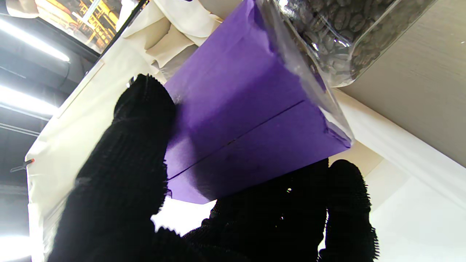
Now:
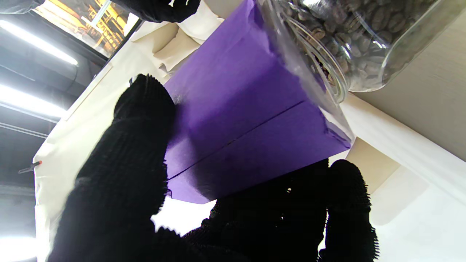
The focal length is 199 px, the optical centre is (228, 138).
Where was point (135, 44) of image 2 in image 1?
[127, 41]
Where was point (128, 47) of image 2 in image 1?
[120, 43]
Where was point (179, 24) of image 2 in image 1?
[171, 20]
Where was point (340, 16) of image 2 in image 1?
[306, 17]
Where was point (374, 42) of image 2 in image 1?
[337, 40]
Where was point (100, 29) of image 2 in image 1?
[92, 25]
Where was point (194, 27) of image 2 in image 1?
[187, 23]
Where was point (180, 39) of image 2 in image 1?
[172, 35]
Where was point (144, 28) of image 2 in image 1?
[136, 23]
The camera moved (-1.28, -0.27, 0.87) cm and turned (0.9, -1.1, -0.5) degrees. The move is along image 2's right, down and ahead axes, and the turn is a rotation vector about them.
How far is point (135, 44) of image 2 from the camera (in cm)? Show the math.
Match in image 1: (127, 41)
Lens distortion: small
Corrected for the turn = (127, 41) rotated by (-0.9, 1.1, 0.5) degrees = (133, 45)
Parallax in x = 133 - 135 = -2 px, too small to triangulate
Depth by eye ≈ 95.4 cm
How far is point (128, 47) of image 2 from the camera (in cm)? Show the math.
Match in image 1: (120, 43)
Lens distortion: small
Corrected for the turn = (120, 43) rotated by (-0.9, 1.1, 0.5) degrees = (126, 47)
Parallax in x = 126 - 128 = -2 px, too small to triangulate
Depth by eye ≈ 95.0 cm
